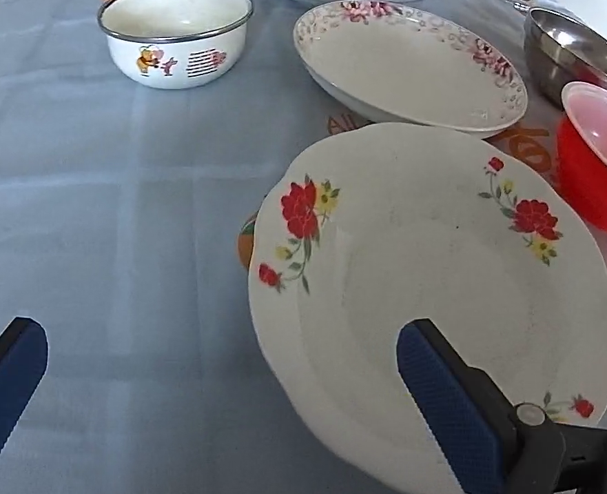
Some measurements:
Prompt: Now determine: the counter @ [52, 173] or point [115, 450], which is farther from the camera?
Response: the counter @ [52, 173]

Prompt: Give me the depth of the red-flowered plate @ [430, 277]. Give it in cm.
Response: ~19.4cm

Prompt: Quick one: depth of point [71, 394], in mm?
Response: ~141mm

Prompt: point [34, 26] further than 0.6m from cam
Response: nope

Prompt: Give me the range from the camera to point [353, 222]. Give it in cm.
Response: ~19.7cm

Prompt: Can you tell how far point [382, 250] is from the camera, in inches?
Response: ~7.8in

